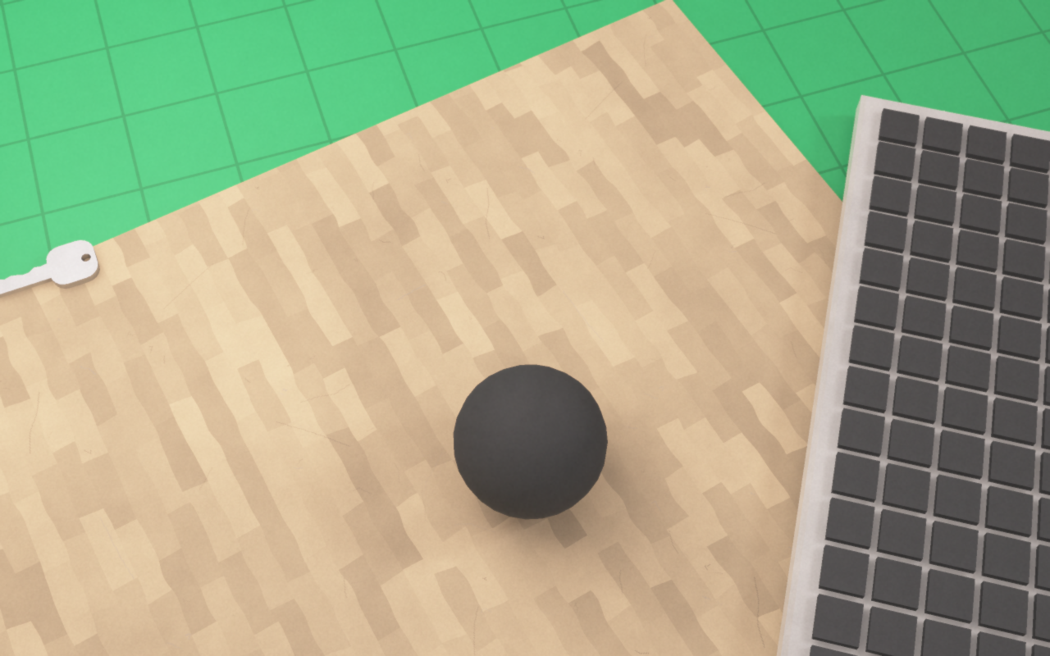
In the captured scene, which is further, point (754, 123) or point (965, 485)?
point (754, 123)

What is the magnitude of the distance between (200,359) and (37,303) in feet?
0.245

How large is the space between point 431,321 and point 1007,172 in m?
0.257

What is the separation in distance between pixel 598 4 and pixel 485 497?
27.5 cm

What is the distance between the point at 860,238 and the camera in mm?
543

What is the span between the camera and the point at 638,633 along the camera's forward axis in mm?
472

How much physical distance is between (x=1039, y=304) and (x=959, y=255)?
0.037 m

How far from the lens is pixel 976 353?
513 mm

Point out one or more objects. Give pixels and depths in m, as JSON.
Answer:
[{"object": "key", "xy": [57, 269], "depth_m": 0.541}]

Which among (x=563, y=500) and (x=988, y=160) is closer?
(x=563, y=500)

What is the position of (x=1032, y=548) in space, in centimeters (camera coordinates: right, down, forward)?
(18.6, 8.1, 47.7)

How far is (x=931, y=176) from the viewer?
0.556 m

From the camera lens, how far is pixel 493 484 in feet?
1.500

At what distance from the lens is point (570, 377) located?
47.3cm

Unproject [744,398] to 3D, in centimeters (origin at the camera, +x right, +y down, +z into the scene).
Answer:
(8.8, 2.8, 52.1)

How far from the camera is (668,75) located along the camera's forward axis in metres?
0.603

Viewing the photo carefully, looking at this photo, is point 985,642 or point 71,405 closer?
point 985,642

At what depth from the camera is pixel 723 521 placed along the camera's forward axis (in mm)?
495
